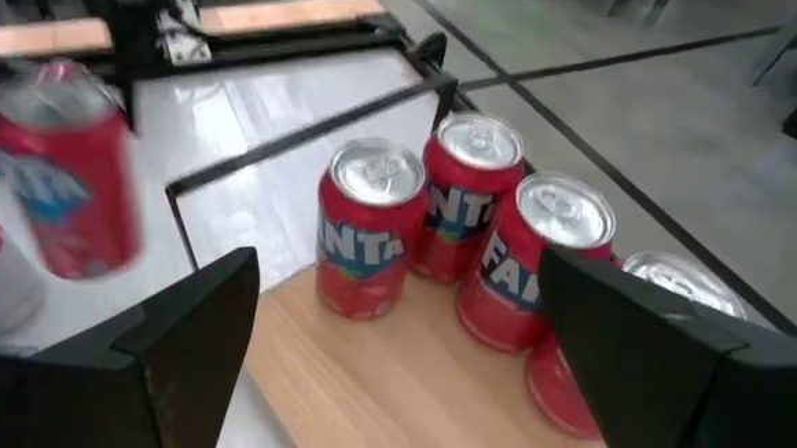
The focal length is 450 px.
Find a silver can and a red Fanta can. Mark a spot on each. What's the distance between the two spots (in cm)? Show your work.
Silver can: pixel (669, 271), depth ≈ 22.0 cm
Red Fanta can: pixel (371, 188), depth ≈ 24.6 cm
Difference across the image ≈ 15.3 cm
Depth difference = 24.6 - 22.0 = 2.6 cm
Distance = √(difference across the image² + depth difference²) = √(15.3² + 2.6²) = 15.5 cm
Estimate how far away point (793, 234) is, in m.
1.757
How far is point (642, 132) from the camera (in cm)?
215.1
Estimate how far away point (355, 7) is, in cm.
77.4
